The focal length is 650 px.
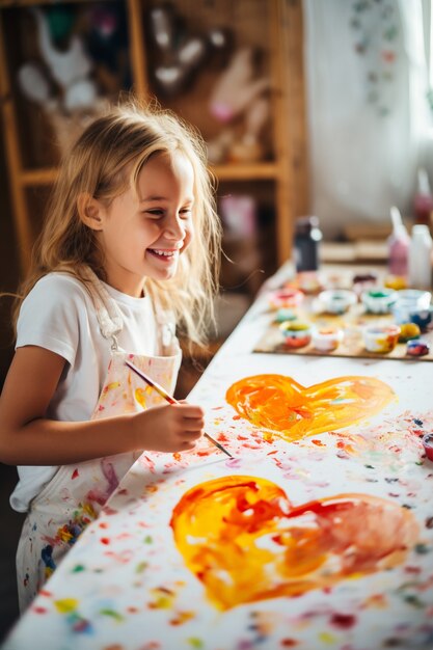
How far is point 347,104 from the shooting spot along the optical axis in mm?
2666

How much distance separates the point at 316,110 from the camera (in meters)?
2.72

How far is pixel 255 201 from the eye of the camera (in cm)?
304

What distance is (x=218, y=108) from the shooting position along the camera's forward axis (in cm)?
283

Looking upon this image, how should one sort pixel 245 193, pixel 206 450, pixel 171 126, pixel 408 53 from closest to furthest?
pixel 206 450, pixel 171 126, pixel 408 53, pixel 245 193

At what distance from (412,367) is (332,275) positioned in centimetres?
81

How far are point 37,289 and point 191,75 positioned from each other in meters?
1.96

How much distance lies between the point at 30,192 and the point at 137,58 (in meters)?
0.85

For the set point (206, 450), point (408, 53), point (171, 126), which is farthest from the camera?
point (408, 53)

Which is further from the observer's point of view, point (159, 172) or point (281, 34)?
point (281, 34)

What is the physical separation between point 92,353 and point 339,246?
1.61m

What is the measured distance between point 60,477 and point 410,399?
64cm

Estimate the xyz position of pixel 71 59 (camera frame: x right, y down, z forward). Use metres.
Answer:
(-0.64, -1.18, 2.89)

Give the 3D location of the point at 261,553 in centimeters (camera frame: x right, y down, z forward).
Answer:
(5, 27, 77)

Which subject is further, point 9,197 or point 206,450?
point 9,197

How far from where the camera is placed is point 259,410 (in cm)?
116

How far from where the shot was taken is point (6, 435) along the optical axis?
105cm

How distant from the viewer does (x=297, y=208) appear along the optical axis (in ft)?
9.48

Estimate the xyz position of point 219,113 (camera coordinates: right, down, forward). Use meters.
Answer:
(0.01, -0.92, 2.83)

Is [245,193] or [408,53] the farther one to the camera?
[245,193]

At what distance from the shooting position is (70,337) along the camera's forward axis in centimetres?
113

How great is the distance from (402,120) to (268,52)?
0.64 metres

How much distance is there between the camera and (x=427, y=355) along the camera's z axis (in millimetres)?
1399
